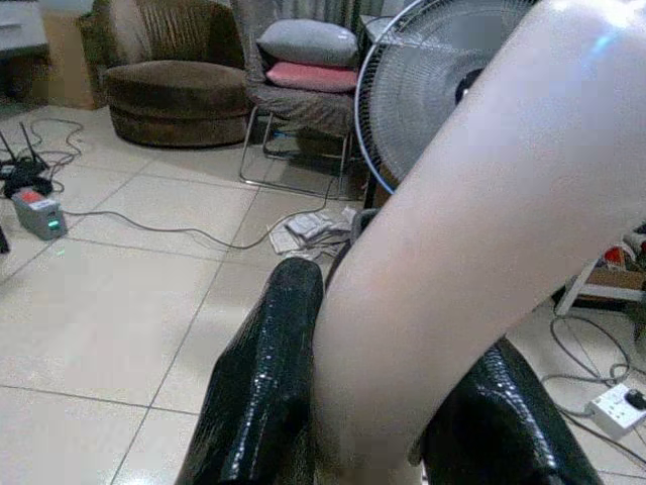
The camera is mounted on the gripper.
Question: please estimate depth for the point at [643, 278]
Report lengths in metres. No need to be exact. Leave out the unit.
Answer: 1.10

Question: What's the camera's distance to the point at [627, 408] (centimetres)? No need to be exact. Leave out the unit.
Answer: 86

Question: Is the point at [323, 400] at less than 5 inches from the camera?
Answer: Yes.

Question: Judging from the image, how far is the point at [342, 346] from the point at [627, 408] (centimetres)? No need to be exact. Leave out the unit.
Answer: 108

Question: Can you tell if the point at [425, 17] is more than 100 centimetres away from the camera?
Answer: No.

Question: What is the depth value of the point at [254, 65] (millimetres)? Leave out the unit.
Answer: 1466

